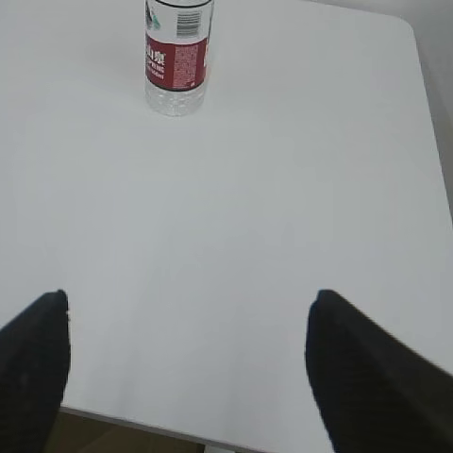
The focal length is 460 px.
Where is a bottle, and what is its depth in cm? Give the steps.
Pixel: (177, 57)
Opposite edges: (145, 58), (208, 58)
Size in pixels = 208 - 145 = 63 px
Actual size ~ 6.0 cm
Distance from the camera = focal length * actual size / size in pixels = 460 * 6.0 / 63 = 43.8 cm
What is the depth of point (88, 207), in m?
0.42
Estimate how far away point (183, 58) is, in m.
0.43
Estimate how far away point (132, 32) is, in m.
0.58
